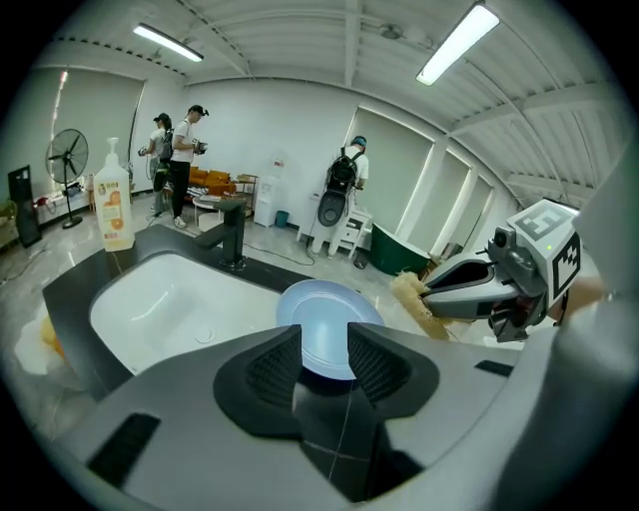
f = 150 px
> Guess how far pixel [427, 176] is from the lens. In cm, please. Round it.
about 235 cm
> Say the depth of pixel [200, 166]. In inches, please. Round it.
about 97 in
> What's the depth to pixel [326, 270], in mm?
about 2035 mm
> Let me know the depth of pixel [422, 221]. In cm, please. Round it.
about 277 cm
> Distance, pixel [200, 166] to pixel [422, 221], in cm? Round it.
about 490 cm
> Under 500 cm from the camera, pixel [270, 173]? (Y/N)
Y
